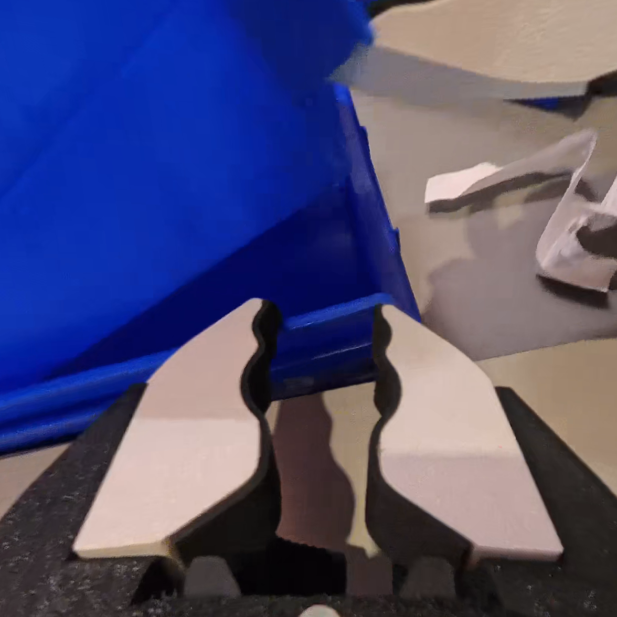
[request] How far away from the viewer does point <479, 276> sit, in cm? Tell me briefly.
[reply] 27.0 cm from the camera.
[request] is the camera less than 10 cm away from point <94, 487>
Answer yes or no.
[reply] Yes
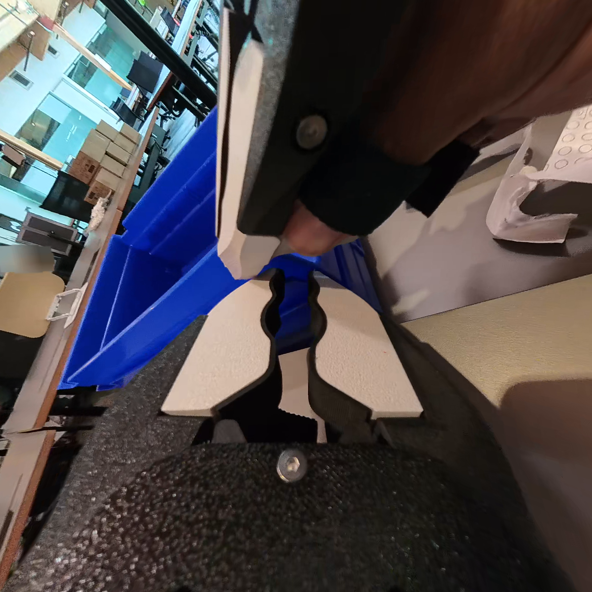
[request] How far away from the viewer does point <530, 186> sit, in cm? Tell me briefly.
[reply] 17.7 cm from the camera.
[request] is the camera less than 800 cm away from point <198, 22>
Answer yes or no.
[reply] Yes
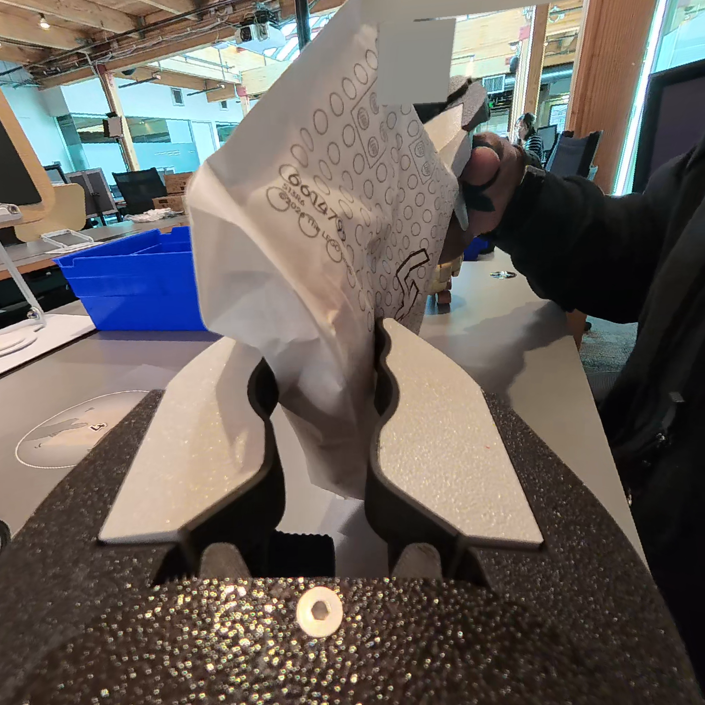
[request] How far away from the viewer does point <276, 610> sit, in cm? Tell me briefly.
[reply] 4.8 cm from the camera.
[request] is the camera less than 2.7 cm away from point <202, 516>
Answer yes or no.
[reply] No
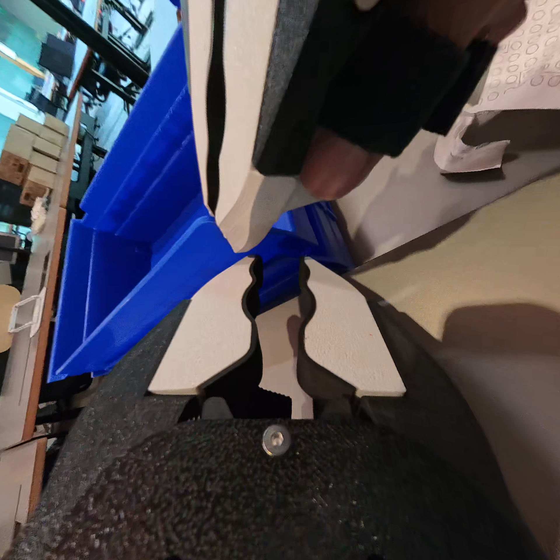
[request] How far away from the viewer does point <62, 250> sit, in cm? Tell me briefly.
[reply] 137.3 cm from the camera.
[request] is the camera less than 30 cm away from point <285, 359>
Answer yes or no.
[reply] Yes
